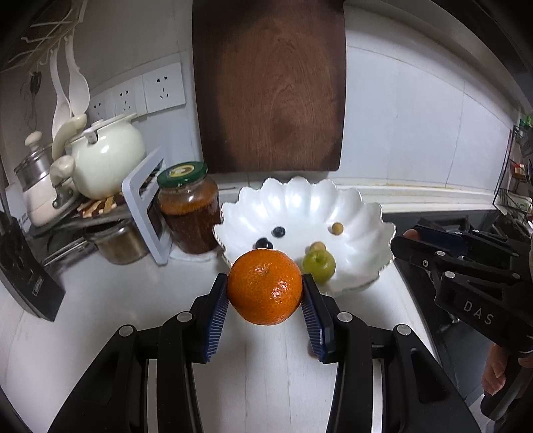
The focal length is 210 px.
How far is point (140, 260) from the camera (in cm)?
34.5
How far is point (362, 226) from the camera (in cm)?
34.8
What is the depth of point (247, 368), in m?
0.199
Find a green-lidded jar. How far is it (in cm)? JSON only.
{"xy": [188, 207], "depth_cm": 28.5}
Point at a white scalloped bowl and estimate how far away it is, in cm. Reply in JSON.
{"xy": [373, 230], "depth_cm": 32.3}
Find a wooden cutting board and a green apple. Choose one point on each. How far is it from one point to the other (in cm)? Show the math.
Wooden cutting board: at (270, 83), depth: about 28.8 cm
Green apple: at (320, 265), depth: about 26.0 cm
Gap across the image: about 30.1 cm
Depth gap = 28.8 - 26.0 = 2.8 cm
Straight-line distance = sqrt(gap across the image^2 + depth gap^2) = sqrt(30.1^2 + 2.8^2) = 30.2 cm
